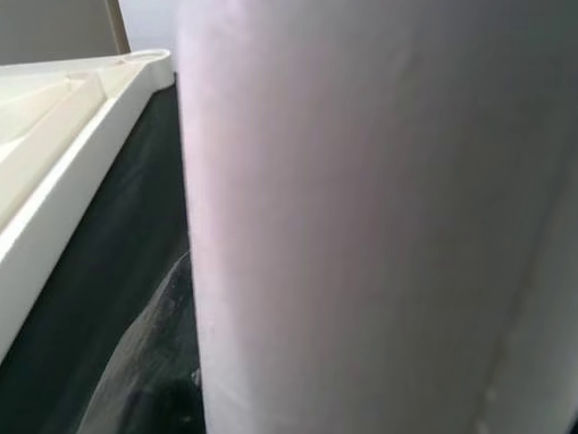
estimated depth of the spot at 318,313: 53 millimeters
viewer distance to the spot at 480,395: 58 millimeters
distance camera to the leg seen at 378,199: 46 millimeters
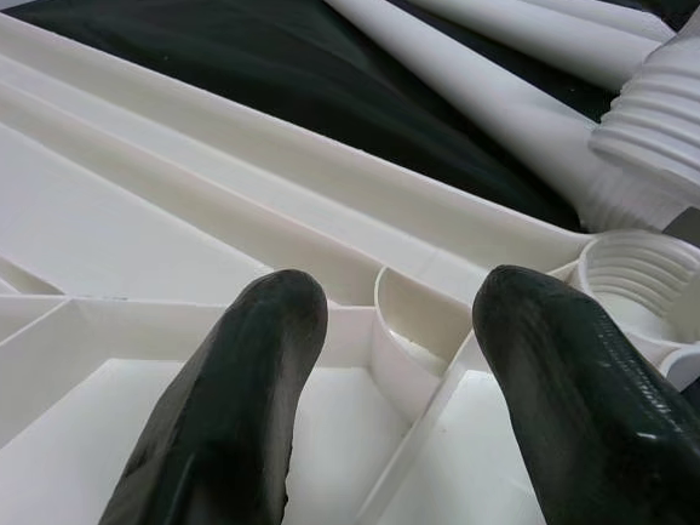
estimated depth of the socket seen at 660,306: 180 millimeters
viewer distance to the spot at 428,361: 166 millimeters
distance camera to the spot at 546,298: 76 millimeters
